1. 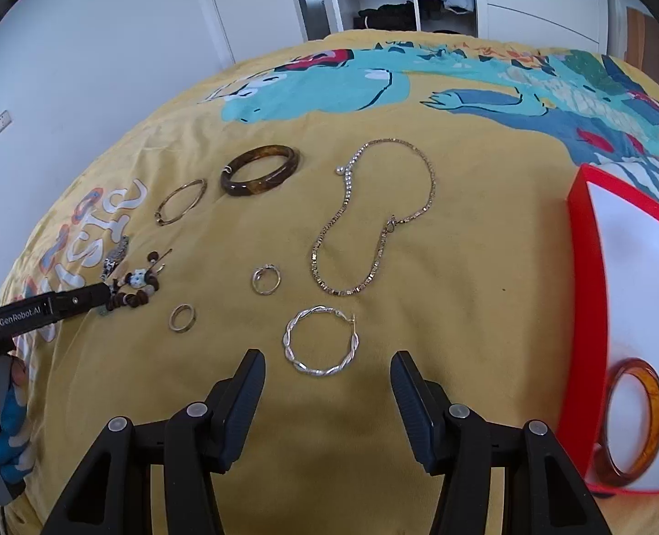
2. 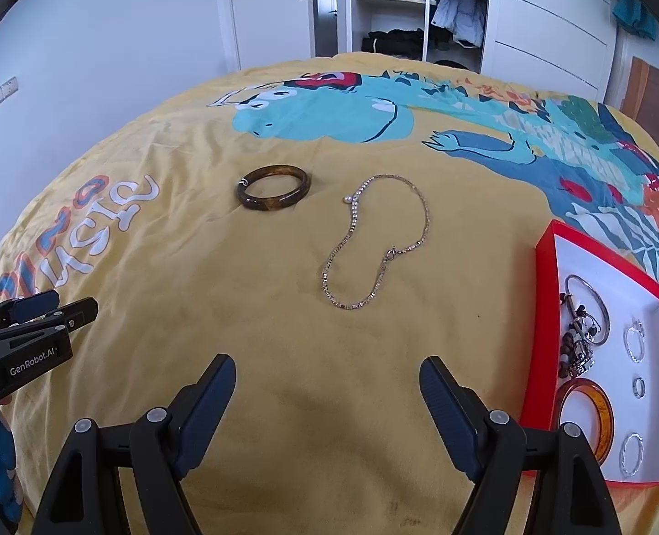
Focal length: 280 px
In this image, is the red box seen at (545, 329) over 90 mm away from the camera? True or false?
true

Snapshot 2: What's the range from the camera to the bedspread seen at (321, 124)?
386 mm

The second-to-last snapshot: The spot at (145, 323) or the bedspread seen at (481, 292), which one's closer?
the bedspread seen at (481, 292)

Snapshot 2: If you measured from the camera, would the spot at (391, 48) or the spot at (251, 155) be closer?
the spot at (251, 155)

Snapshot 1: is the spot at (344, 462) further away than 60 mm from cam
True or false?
true

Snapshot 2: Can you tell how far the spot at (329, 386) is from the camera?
153 mm

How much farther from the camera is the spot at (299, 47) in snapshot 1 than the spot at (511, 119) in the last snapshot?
337 mm

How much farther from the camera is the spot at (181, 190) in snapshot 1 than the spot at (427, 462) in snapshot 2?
148 mm

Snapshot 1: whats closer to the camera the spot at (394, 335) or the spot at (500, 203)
the spot at (394, 335)

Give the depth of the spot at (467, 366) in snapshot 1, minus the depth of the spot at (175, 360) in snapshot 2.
-44 mm

